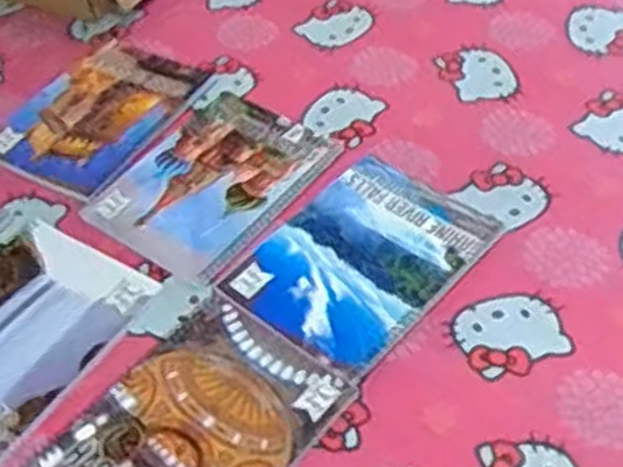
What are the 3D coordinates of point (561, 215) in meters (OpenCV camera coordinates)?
(0.211, -0.015, 0.753)

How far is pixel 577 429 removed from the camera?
626mm

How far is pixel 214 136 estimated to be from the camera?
0.845m

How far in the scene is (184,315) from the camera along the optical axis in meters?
0.714

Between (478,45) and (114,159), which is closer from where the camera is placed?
(114,159)

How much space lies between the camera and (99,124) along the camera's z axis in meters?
0.876

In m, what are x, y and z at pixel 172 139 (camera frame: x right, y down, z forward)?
(-0.132, -0.089, 0.853)

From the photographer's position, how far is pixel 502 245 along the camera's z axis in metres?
0.738

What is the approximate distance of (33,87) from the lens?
3.033ft

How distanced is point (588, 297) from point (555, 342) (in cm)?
5.2

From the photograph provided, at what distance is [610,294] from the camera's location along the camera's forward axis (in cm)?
69.9

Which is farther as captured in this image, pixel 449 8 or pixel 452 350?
pixel 449 8

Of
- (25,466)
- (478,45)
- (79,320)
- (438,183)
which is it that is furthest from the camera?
(478,45)

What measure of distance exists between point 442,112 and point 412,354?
0.283m

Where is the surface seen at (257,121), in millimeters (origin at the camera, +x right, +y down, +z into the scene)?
(-51, -106, 855)

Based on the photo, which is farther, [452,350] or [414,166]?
[414,166]

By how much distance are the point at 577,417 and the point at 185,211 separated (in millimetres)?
368

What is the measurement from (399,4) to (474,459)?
54.6 cm

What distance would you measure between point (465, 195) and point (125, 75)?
0.375 metres

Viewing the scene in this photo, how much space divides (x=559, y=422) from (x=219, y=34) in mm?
561

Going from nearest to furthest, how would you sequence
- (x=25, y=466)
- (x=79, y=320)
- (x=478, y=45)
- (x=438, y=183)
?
(x=25, y=466) < (x=79, y=320) < (x=438, y=183) < (x=478, y=45)

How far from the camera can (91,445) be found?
2.093 ft

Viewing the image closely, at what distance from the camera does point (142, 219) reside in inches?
30.80
